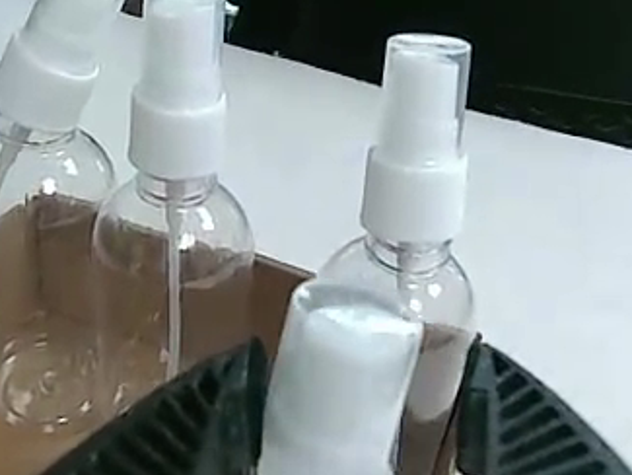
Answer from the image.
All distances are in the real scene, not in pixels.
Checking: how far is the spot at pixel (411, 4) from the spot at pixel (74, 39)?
About 46.9 centimetres
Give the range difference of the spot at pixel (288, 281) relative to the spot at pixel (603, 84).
About -35.6 centimetres
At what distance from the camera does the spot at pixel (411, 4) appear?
About 62.9 centimetres
